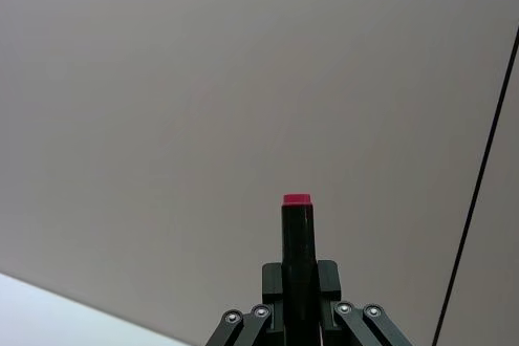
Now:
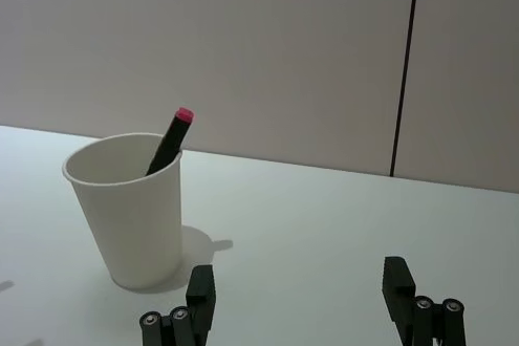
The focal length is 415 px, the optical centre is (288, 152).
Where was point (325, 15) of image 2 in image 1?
[368, 228]
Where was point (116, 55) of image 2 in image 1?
[123, 213]
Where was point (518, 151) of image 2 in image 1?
out of view
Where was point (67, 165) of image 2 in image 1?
out of view
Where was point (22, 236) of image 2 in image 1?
out of view
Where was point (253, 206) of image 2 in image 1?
out of view
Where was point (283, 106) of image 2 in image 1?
hidden
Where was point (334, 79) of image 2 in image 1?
[366, 298]
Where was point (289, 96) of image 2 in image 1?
hidden
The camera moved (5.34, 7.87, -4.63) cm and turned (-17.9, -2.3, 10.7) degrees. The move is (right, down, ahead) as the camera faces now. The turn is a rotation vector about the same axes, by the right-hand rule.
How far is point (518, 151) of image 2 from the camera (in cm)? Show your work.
Same point in image 1: out of view, so can't triangulate
Depth by eye ≈ 44.2 cm
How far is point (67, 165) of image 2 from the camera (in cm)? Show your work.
Same point in image 1: out of view, so can't triangulate
Depth by eye ≈ 30.8 cm
